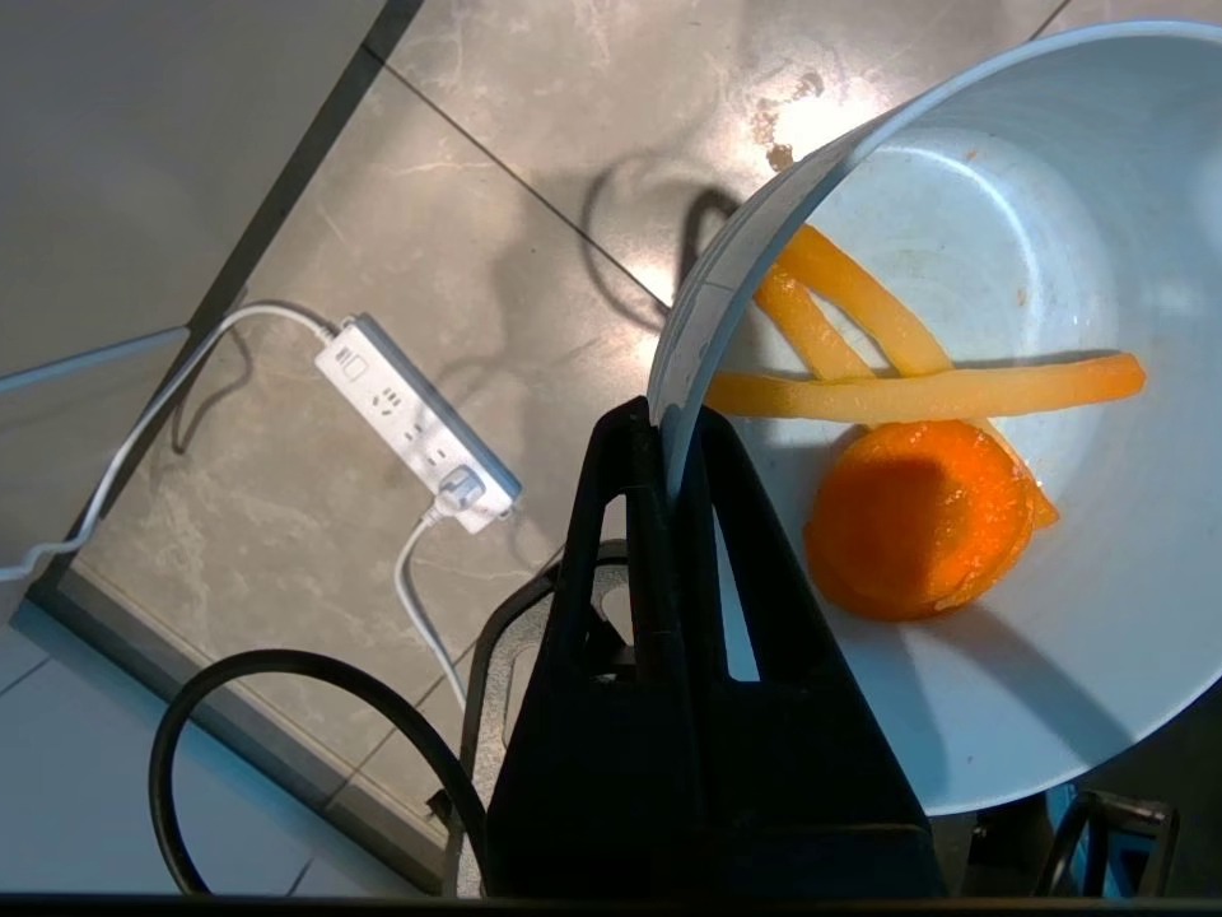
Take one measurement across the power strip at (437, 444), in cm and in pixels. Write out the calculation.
Physical size ≈ 21.4 cm
Endpoints: (337, 335), (502, 515)
Size in the image = √((502 − 337)² + (515 − 335)²) = 244 px
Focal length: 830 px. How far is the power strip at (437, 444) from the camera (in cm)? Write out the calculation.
Distance = focal length × physical size / size in the image = 830 × 21.4 / 244 = 72.8 cm
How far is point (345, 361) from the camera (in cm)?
72.4
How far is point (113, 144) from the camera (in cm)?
42.2
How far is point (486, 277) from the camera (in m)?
0.71
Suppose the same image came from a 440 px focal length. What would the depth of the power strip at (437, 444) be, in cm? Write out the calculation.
Distance = focal length × physical size / size in the image = 440 × 21.4 / 244 = 38.6 cm
